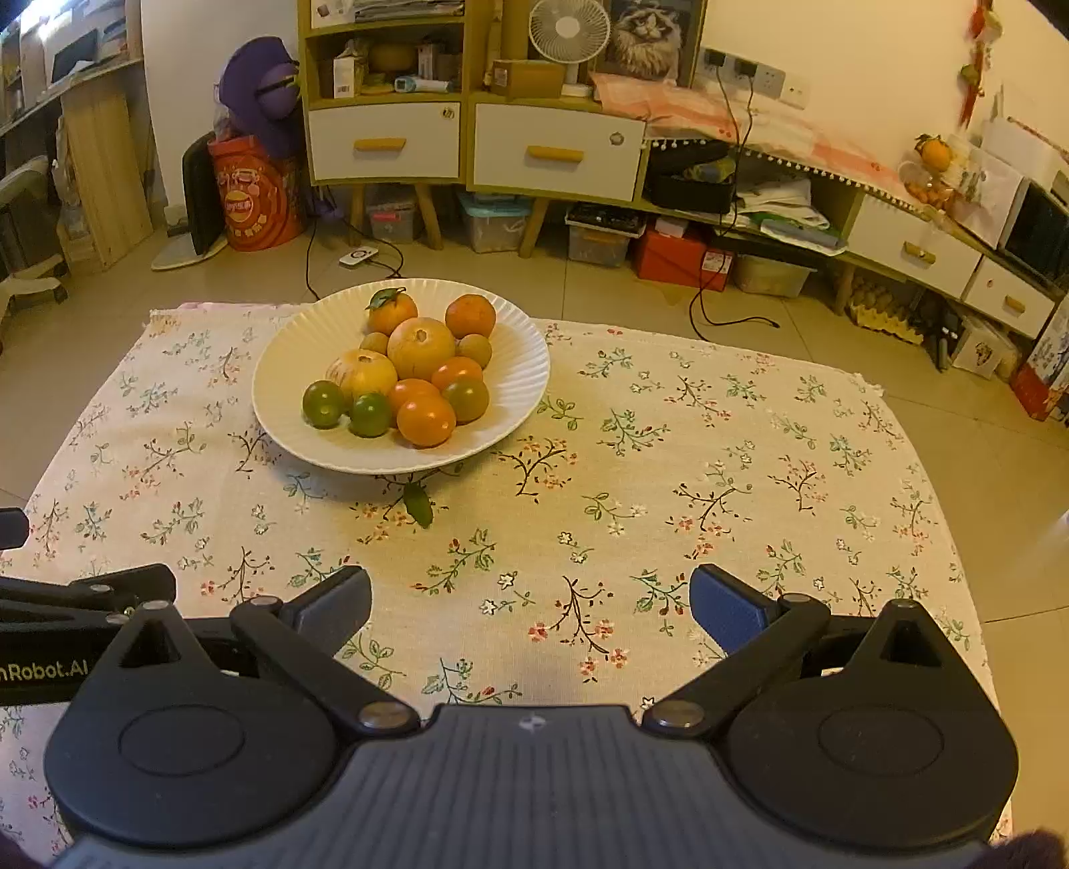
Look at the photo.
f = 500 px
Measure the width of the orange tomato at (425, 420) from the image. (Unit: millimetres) 34 millimetres
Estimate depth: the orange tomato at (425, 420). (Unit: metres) 0.287 metres
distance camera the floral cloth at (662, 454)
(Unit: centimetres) 33.9 centimetres
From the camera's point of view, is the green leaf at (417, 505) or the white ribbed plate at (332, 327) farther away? the white ribbed plate
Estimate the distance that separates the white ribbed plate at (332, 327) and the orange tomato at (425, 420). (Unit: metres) 0.148 metres
